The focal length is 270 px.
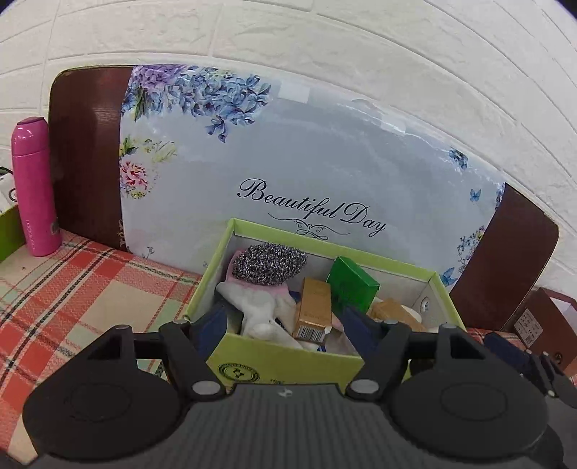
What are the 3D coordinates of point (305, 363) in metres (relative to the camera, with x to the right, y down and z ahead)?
(0.016, 0.090, 0.189)

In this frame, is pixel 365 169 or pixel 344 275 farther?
pixel 344 275

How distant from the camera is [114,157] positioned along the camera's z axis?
0.271 m

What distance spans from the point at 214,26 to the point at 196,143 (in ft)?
0.458

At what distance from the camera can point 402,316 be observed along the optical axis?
282mm

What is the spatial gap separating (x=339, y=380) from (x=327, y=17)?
352 mm

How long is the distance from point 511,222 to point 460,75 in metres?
0.216

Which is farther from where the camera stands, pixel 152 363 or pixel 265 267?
pixel 265 267

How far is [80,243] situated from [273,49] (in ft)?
1.227

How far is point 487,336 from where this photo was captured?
0.352m

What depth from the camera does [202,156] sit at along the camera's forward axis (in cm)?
26.8

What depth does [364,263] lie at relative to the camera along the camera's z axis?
32.1 cm

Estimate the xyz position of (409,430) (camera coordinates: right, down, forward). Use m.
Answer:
(0.027, 0.040, 0.043)

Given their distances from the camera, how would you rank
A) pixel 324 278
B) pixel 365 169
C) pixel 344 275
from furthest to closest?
pixel 324 278 > pixel 344 275 > pixel 365 169

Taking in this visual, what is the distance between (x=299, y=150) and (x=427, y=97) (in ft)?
0.540

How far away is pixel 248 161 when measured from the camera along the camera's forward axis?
27.0 cm

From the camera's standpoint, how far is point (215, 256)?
0.807 feet

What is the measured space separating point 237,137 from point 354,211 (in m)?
0.150

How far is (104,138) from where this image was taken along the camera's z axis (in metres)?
0.259

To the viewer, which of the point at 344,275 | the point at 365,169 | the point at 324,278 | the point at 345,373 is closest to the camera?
the point at 345,373

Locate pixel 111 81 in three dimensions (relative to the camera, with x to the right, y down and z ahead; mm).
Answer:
(-206, -195, 226)

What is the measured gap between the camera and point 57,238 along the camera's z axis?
0.296m
